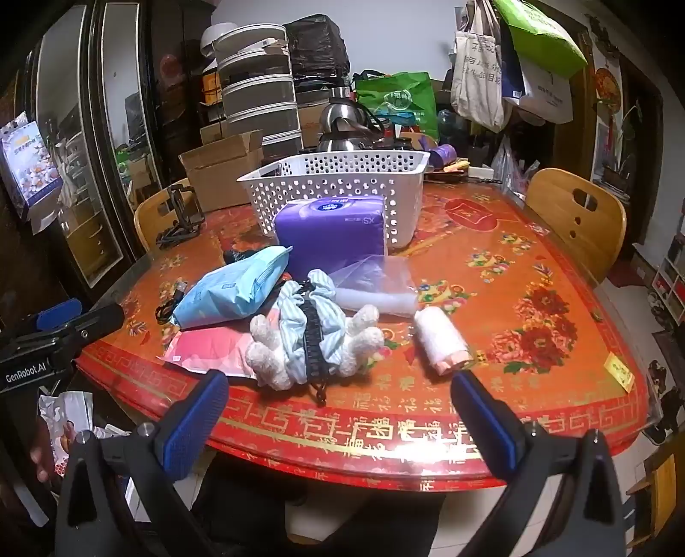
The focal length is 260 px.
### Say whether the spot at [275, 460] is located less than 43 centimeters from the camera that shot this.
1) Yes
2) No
1) Yes

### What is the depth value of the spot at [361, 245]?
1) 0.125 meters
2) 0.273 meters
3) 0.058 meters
2) 0.273 meters

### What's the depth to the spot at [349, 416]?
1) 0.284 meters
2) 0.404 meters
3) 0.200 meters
3) 0.200 meters

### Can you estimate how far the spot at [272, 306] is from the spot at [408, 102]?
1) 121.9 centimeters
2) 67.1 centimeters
1) 121.9 centimeters

